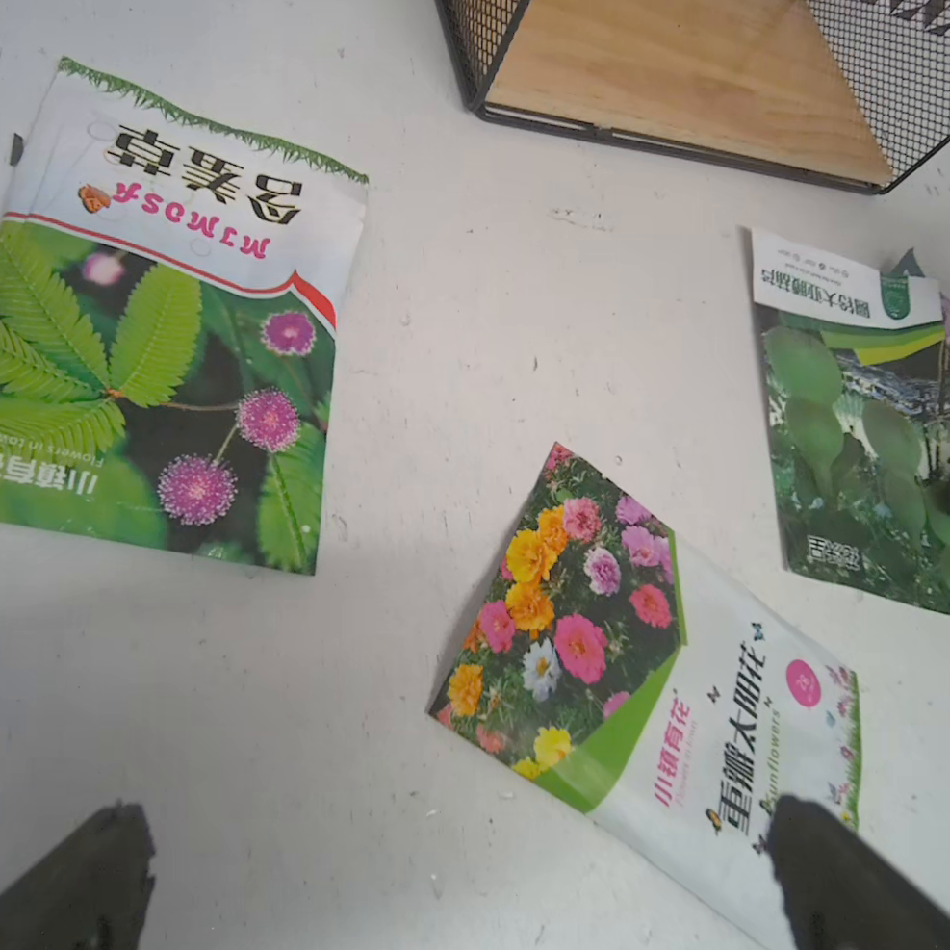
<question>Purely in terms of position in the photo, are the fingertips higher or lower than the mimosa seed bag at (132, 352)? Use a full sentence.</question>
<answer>In the photo, the fingertips appear lower than the mimosa seed bag at (132, 352).</answer>
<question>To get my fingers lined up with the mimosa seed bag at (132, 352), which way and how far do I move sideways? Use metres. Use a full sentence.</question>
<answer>Centering the tool tip on the mimosa seed bag at (132, 352) calls for a sideways translation of 0.083 metres to the left.</answer>
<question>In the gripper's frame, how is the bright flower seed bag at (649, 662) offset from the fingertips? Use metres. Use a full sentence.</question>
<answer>It's 0.080 metres to the right, 0.075 metres down and 0.101 metres forward.</answer>
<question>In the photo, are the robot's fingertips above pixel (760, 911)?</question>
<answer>Yep.</answer>
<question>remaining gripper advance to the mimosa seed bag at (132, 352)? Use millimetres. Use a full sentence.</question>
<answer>The remaining forward travel before the fingers are even with the mimosa seed bag at (132, 352) is 120 millimetres.</answer>
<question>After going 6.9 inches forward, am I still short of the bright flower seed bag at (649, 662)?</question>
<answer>Nope.</answer>
